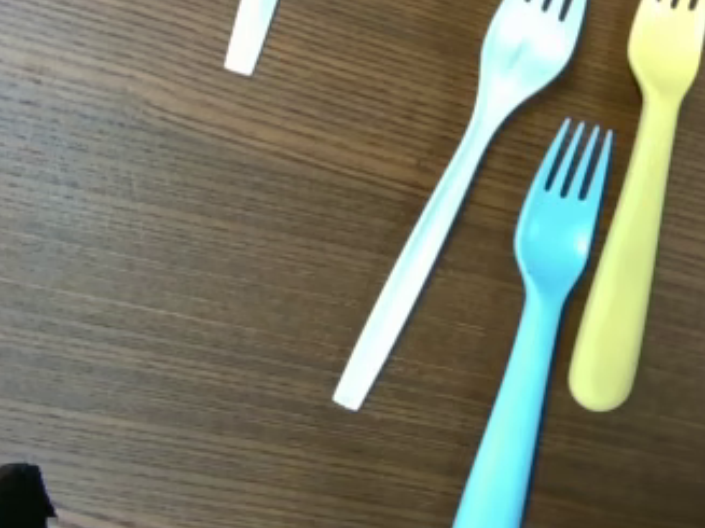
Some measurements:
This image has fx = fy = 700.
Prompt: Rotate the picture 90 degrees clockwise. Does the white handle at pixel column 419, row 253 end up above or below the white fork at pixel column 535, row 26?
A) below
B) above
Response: B)

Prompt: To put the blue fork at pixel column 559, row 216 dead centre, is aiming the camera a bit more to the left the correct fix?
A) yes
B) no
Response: B)

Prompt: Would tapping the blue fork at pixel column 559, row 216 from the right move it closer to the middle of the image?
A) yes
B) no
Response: A)

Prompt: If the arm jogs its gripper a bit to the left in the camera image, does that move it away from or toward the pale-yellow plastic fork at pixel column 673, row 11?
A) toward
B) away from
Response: B)

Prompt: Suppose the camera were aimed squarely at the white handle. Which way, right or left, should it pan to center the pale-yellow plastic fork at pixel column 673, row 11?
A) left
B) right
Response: B)

